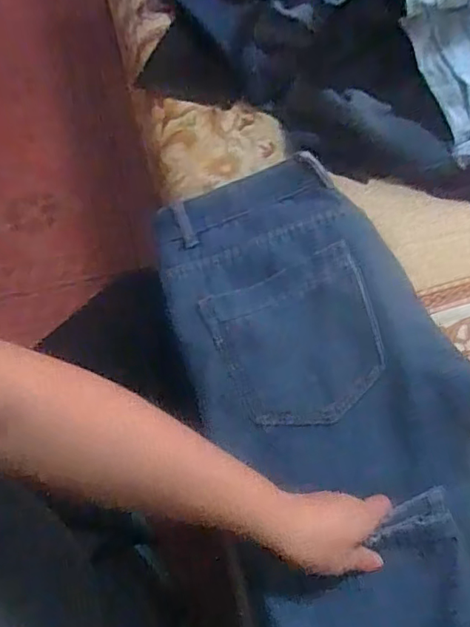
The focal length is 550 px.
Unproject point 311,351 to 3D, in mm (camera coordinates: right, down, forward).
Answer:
(75, 39, 515)

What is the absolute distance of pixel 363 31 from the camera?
0.590 metres

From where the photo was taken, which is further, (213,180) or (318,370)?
(213,180)

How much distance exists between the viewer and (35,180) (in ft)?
4.595

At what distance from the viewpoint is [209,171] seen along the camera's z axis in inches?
26.17

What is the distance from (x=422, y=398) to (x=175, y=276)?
10.57 inches

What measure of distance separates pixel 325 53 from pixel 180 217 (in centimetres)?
23.1

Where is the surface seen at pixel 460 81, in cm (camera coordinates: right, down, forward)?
(24.6, -24.4, 60.6)

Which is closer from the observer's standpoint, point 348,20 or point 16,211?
point 348,20

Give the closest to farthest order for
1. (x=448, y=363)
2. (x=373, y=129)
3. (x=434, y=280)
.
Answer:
(x=448, y=363), (x=434, y=280), (x=373, y=129)

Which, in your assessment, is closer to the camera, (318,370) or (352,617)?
(352,617)

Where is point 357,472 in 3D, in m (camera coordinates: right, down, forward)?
(0.114, 0.148, 0.485)

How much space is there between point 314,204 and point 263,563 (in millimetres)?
360

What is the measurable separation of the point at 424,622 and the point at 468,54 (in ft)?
1.862

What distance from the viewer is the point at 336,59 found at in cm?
60.5

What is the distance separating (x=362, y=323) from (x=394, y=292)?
47mm

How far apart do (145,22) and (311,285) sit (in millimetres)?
481

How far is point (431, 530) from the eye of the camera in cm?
43.0

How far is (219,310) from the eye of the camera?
0.547 meters

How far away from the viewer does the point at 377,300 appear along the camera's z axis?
52.9 cm

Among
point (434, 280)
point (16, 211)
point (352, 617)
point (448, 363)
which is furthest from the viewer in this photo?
point (16, 211)

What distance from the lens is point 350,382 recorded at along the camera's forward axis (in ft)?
1.643

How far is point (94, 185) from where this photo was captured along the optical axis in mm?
1368
